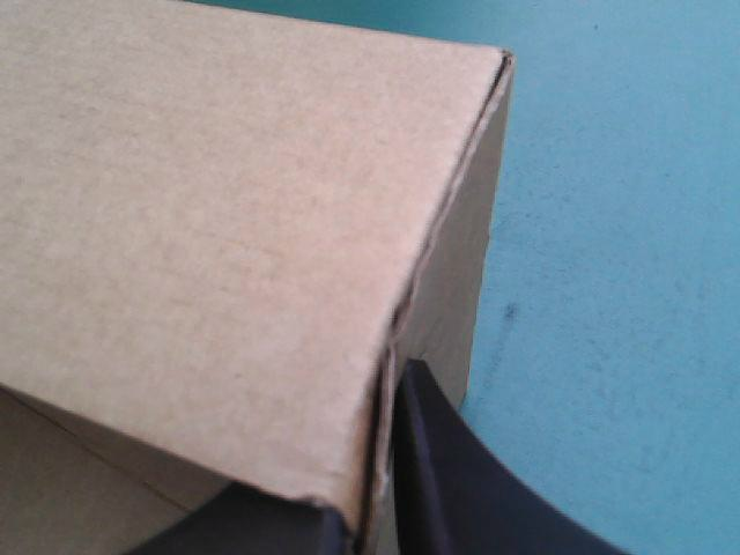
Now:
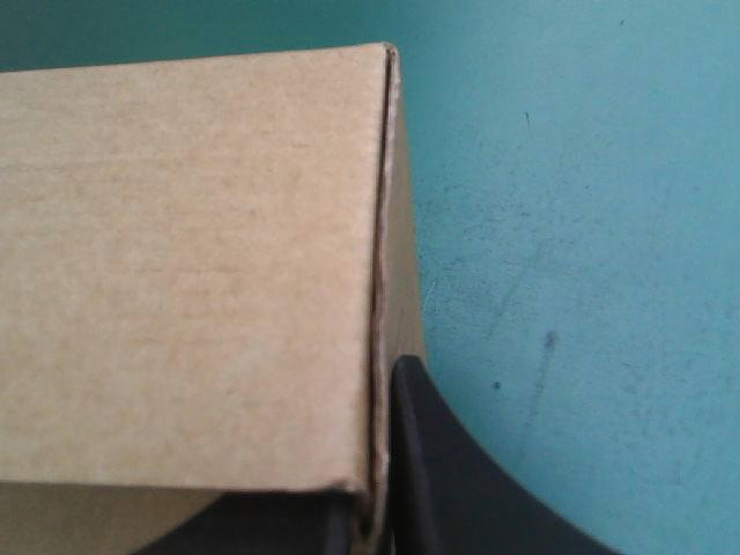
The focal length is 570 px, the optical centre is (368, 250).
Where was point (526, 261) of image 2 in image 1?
[490, 233]
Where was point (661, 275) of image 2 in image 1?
[631, 254]
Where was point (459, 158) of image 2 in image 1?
hidden
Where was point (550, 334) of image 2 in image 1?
[511, 306]
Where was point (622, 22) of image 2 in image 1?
[597, 26]
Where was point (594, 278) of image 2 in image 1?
[561, 253]
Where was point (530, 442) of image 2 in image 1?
[481, 418]
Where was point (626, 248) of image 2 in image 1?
[594, 225]
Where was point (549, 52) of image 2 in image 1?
[525, 46]
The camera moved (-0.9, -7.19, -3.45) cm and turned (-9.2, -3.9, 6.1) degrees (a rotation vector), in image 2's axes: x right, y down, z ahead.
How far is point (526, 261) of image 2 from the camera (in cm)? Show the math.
Same point in image 1: (490, 233)
Lens distortion: small
Without the rotation = (490, 233) rotated by (9.2, 3.9, -6.1) degrees = (527, 124)
Disparity in y = 124 - 261 = -137 px
Pixels from centre = 124 - 250 = -126 px
Depth = (focal length * move down - pixels from centre * move ahead) / disparity = (570 * (-7.19) - (-126) * (-3.45)) / (-137) = (-4098.3 - 434.7) / (-137) = -4533 / (-137) = 33.1 cm
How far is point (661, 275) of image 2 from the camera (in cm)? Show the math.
Same point in image 1: (631, 254)
Lens distortion: small
Without the rotation = (631, 254) rotated by (9.2, 3.9, -6.1) degrees = (678, 129)
Disparity in y = 129 - 275 = -146 px
Pixels from centre = 129 - 250 = -121 px
Depth = (focal length * move down - pixels from centre * move ahead) / disparity = (570 * (-7.19) - (-121) * (-3.45)) / (-146) = (-4098.3 - 417.45) / (-146) = -4515.75 / (-146) = 30.9 cm
